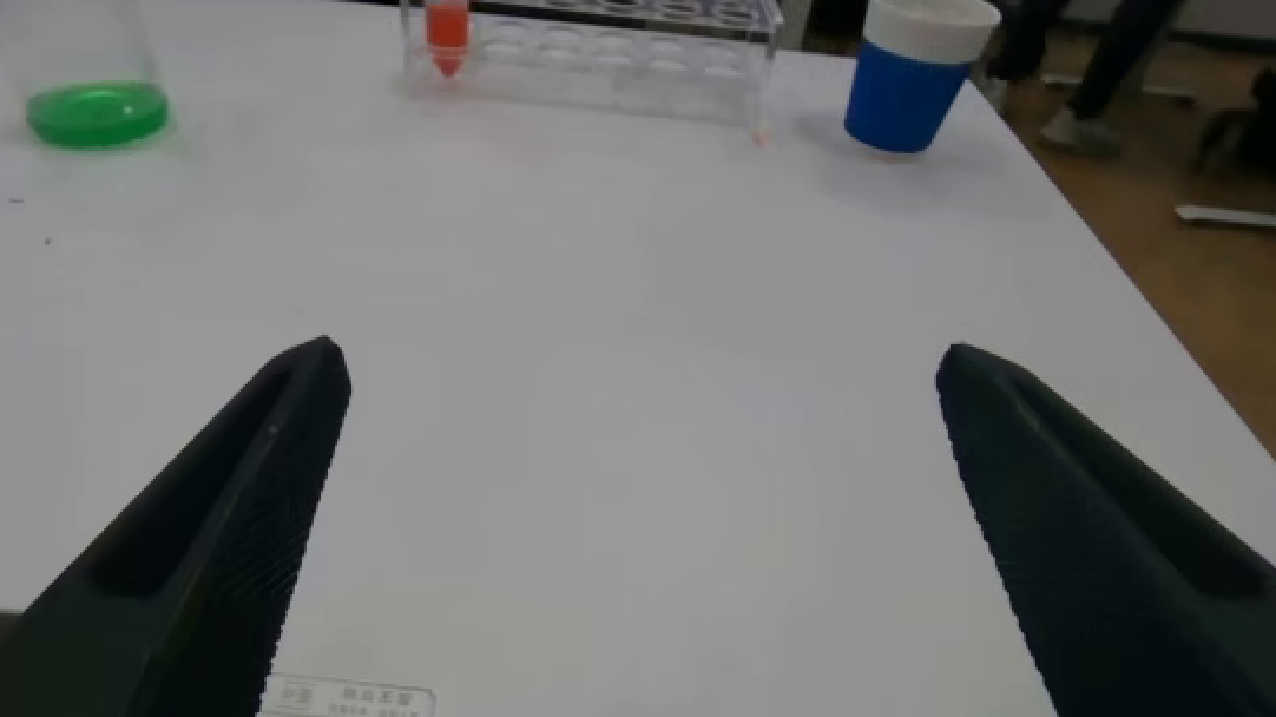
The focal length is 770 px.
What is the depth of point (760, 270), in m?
0.397
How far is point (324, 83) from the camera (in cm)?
51.8
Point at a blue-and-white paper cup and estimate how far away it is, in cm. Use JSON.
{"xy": [925, 38], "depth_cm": 44.3}
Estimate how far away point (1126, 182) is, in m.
2.167
